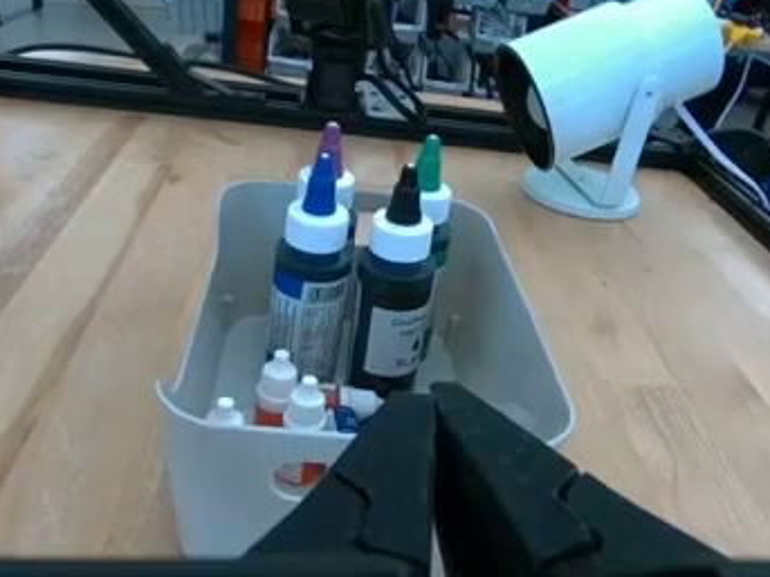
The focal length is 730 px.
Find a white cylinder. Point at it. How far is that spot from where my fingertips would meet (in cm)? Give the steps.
Where the fingertips would meet: at (430, 408), depth: about 10.9 cm
White cylinder: at (571, 68), depth: about 54.3 cm
Ahead = object depth - fingertip depth = 54.3 - 10.9 = 43.4 cm
Right of the fingertips: about 14.8 cm
Down from the fingertips: about -17.9 cm
Total distance = sqrt(ahead^2 + right^2 + down^2) = sqrt(43.4^2 + 14.8^2 + (-17.9)^2) = 49.2 cm
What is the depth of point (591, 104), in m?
0.547
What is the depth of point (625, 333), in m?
0.454
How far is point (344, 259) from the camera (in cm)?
32.7
